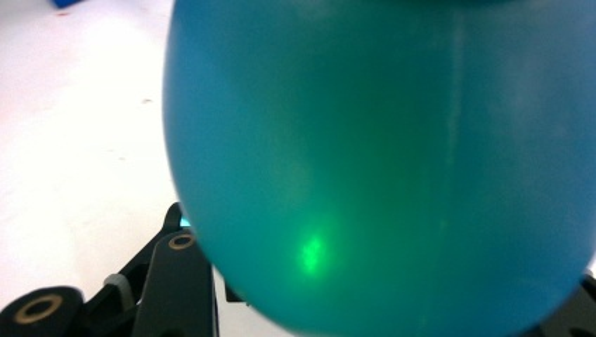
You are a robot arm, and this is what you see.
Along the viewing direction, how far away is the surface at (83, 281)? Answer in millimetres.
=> about 199 millimetres
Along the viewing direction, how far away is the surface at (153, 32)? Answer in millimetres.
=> about 326 millimetres
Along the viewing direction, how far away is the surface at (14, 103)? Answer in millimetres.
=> about 283 millimetres
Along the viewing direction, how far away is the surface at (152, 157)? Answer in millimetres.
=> about 246 millimetres
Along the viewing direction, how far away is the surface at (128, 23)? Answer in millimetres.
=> about 337 millimetres
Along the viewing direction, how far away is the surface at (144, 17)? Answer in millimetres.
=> about 341 millimetres
